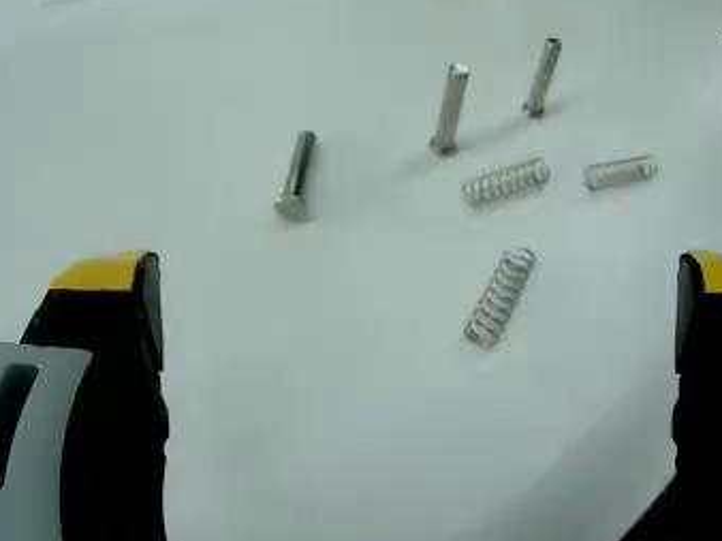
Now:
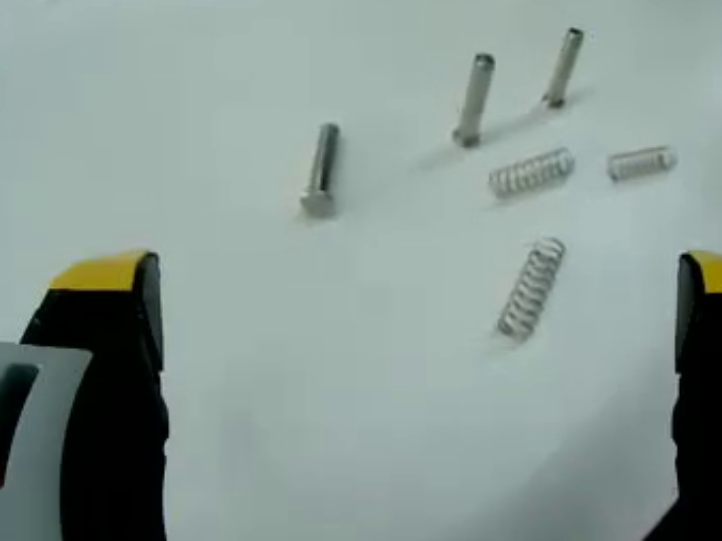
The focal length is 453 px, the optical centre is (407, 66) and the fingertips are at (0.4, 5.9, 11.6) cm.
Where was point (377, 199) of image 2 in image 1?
[353, 206]
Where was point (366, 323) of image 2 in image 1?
[336, 327]
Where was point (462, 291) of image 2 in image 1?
[431, 298]
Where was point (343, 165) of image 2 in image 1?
[319, 171]
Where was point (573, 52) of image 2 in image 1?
[552, 61]
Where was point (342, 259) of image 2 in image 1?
[319, 264]
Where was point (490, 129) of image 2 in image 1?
[467, 137]
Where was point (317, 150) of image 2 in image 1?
[293, 157]
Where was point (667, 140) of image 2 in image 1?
[648, 149]
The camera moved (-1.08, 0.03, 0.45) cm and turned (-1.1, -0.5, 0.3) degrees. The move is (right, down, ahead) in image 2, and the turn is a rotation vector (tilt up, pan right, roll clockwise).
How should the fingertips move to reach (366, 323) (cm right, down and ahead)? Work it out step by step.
In image 1: (336, 327)
Lens distortion: too large to triangulate
Estimated depth ≈ 16.6 cm
Right of the camera ≈ -1.7 cm
Down from the camera ≈ 10.7 cm
Offset = (right, down, depth) - fingertips = (-1.7, 10.7, 16.6) - (0.4, 5.9, 11.6) = (-2.1, 4.8, 5.0) cm
Between the fingers? no
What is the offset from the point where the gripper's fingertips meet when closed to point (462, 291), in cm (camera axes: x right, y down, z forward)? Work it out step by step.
In image 1: (431, 298)
Lens distortion: too large to triangulate
Estimated depth ≈ 18.4 cm
Right of the camera ≈ 2.5 cm
Down from the camera ≈ 10.1 cm
Offset = (right, down, depth) - fingertips = (2.5, 10.1, 18.4) - (0.4, 5.9, 11.6) = (2.1, 4.2, 6.8) cm
Between the fingers? no
